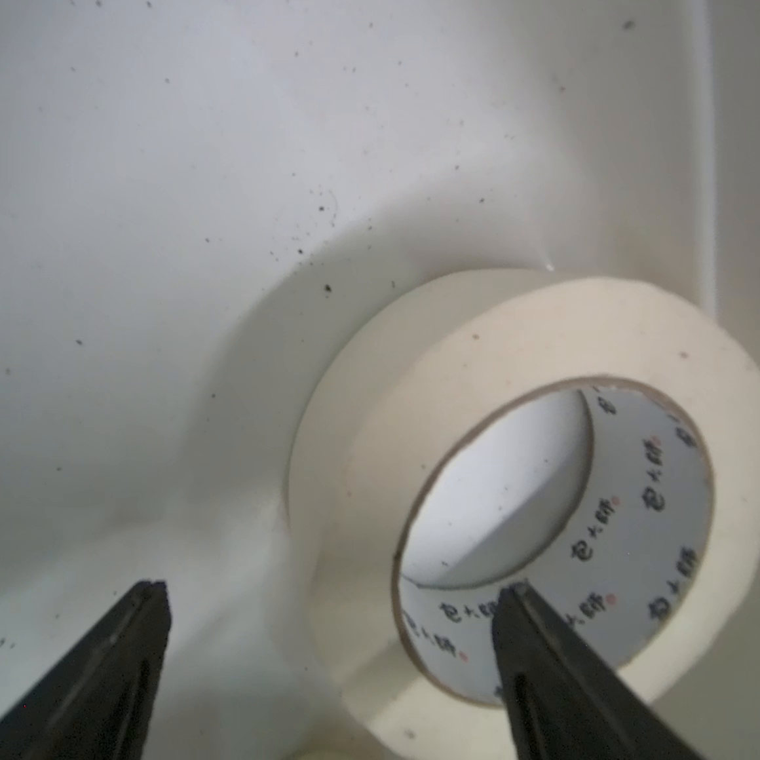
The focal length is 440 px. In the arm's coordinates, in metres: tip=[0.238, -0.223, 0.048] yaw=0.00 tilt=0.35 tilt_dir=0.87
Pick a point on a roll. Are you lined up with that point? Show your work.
Roll: pixel (494, 341)
Going straight down, the gripper lands at: (338, 604)
Error right in the image ≈ 0.029 m
Error up in the image ≈ 0.054 m
Image right, in the arm's axes = (cos(yaw), sin(yaw)) = (cos(0.00), sin(0.00)) = (1.000, 0.000)
Image up, in the arm's axes = (-sin(yaw), cos(yaw)) = (0.000, 1.000)
Move = error right * image right + error up * image up = 0.029 * (1.000, 0.000) + 0.054 * (0.000, 1.000) = (0.029, 0.054) m
Target = tip + move = (0.238, -0.223) + (0.029, 0.054) = (0.267, -0.169) m
Distance to move = sqrt(0.029^2 + 0.054^2) = 0.061 m
Lined up (within 0.02 m)? 0.061 >= 0.02, so no
